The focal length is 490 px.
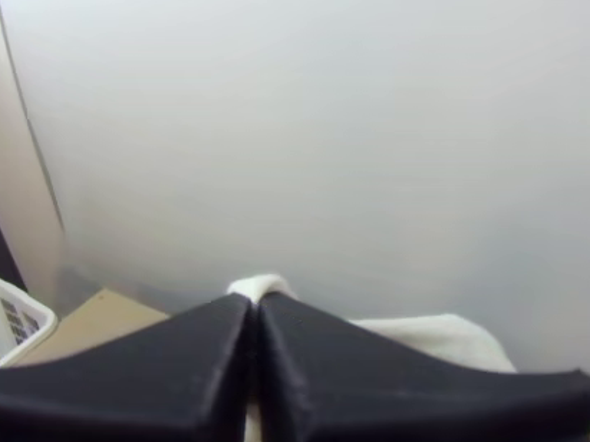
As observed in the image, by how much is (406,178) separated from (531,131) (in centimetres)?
18.4

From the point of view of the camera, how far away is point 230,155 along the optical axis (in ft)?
2.630

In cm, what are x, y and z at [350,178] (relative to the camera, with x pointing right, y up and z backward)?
(8.0, 6.0, -70.1)

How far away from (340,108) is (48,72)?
72.4 centimetres

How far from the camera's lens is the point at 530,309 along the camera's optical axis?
0.642 meters

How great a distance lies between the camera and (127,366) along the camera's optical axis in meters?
0.054

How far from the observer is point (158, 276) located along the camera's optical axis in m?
1.092

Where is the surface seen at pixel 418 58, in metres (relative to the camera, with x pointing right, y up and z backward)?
(0.153, 0.194, -0.563)

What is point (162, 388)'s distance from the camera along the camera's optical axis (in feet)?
0.161

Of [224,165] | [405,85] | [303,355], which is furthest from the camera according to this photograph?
[224,165]

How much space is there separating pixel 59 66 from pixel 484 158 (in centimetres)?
86.7

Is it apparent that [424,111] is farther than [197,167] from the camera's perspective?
No

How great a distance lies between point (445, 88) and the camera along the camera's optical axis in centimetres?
56.4

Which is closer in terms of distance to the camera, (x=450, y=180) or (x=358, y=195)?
(x=450, y=180)

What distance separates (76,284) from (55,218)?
0.236 metres

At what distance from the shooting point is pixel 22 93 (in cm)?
107.9

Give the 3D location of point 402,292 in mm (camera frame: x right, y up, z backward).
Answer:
(167, -111, -748)

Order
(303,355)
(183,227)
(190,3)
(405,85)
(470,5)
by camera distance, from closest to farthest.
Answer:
(303,355) < (470,5) < (405,85) < (190,3) < (183,227)

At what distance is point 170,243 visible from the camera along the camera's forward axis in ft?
3.310

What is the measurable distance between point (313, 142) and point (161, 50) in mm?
310

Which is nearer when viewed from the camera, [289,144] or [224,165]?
[289,144]

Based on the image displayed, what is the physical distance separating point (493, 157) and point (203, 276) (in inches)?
25.05

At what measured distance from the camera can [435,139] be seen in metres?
0.605
